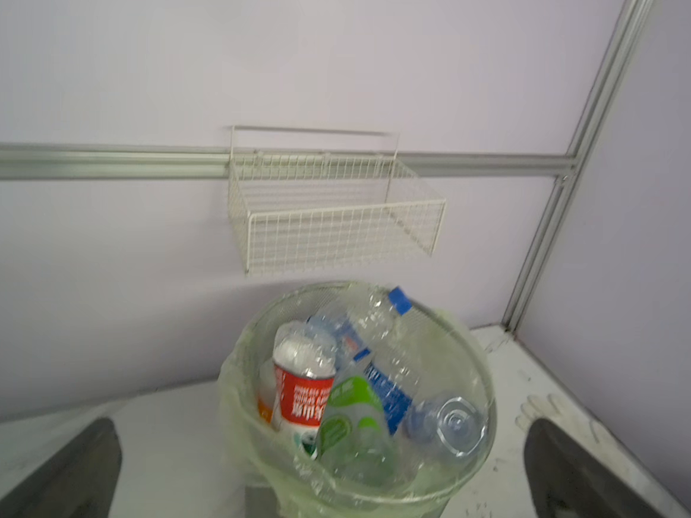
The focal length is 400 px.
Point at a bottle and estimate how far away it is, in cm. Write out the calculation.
Location: (445, 424)
Edges: (429, 453), (464, 399)
Size in the image = √((464 − 429)² + (453 − 399)²) = 64 px
True size ≈ 5.2 cm
Depth = focal length × true size / size in the image = 400 × 5.2 / 64 = 32.5 cm
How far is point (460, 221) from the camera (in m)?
0.804
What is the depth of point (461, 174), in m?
0.743
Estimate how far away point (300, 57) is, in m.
0.549
